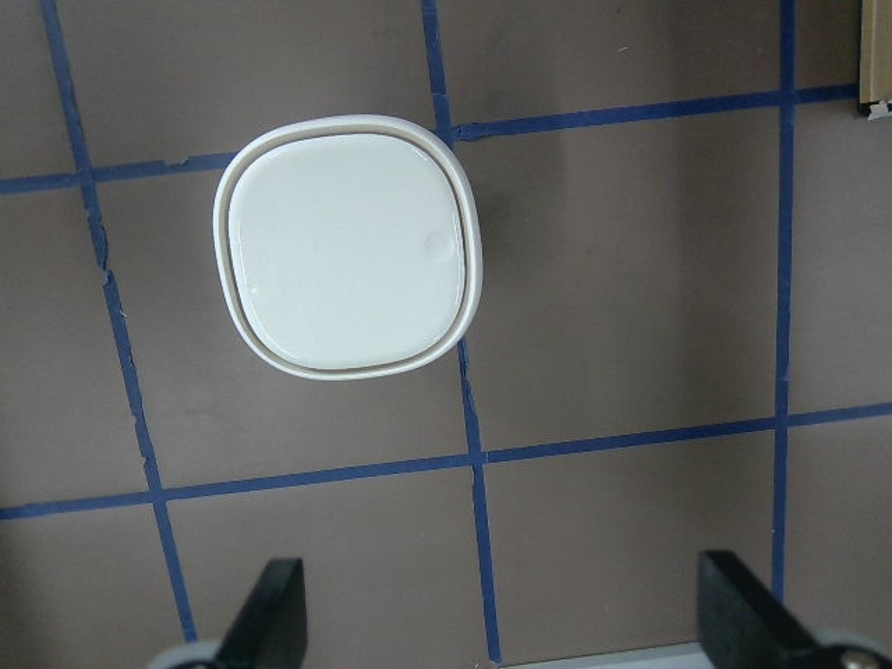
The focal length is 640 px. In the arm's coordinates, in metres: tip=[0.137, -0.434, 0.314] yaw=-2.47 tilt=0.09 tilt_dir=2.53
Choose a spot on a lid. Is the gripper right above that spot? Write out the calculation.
Lid: pixel (349, 237)
Where the gripper would land: (455, 338)
Gap right in the image ≈ -0.056 m
Gap up in the image ≈ 0.079 m
Image right, in the arm's axes = (cos(yaw), sin(yaw)) = (cos(-2.47), sin(-2.47)) = (-0.783, -0.622)
Image up, in the arm's axes = (-sin(yaw), cos(yaw)) = (0.622, -0.783)
Move = gap right * image right + gap up * image up = -0.056 * (-0.783, -0.622) + 0.079 * (0.622, -0.783) = (0.093, -0.027) m
Goal = tip + move = (0.137, -0.434) + (0.093, -0.027) = (0.230, -0.461) m
Length of the move = sqrt(0.093^2 + (-0.027)^2) = 0.097 m
Lined up (within 0.02 m)? 0.097 >= 0.02, so no
